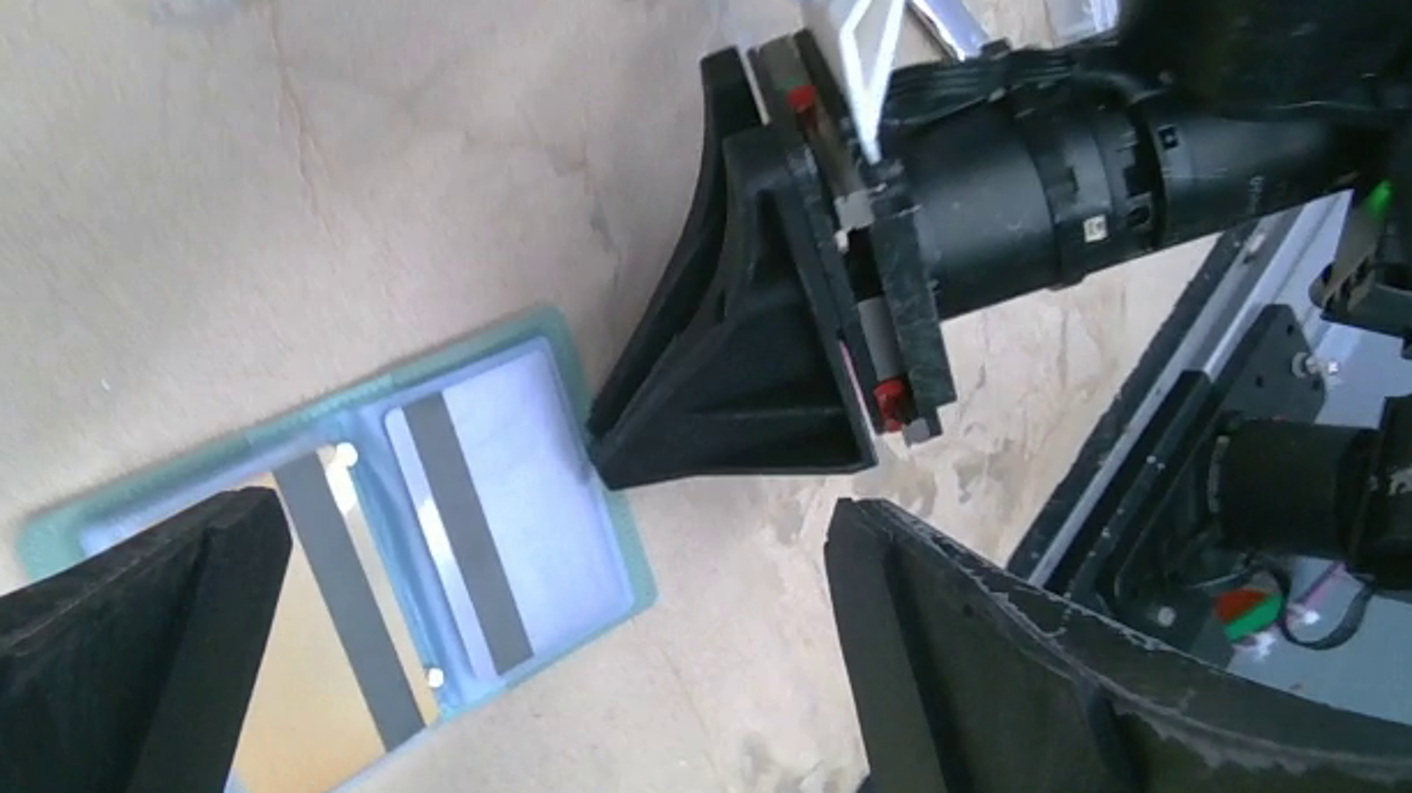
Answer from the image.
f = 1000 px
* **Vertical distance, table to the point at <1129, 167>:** 14.4 centimetres
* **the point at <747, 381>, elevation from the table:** 6.6 centimetres
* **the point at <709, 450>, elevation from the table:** 4.7 centimetres
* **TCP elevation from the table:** 14.8 centimetres
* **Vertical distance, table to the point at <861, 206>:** 12.1 centimetres
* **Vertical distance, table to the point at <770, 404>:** 6.8 centimetres
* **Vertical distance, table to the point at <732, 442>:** 5.2 centimetres
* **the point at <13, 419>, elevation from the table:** 0.0 centimetres
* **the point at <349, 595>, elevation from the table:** 0.0 centimetres
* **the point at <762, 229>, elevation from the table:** 10.0 centimetres
